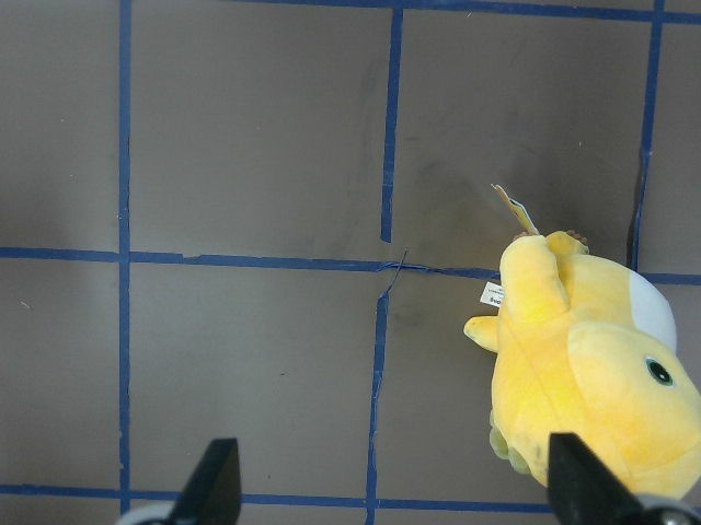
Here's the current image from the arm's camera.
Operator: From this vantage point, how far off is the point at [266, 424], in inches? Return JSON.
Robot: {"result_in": 19.3}
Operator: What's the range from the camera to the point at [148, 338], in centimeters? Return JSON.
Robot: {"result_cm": 48.1}
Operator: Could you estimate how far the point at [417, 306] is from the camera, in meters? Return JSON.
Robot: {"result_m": 0.478}
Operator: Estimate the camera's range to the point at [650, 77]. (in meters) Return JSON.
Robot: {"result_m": 0.457}
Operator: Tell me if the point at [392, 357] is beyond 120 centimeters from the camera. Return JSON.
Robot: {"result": false}
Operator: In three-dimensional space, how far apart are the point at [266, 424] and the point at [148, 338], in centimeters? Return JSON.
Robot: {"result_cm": 14.0}
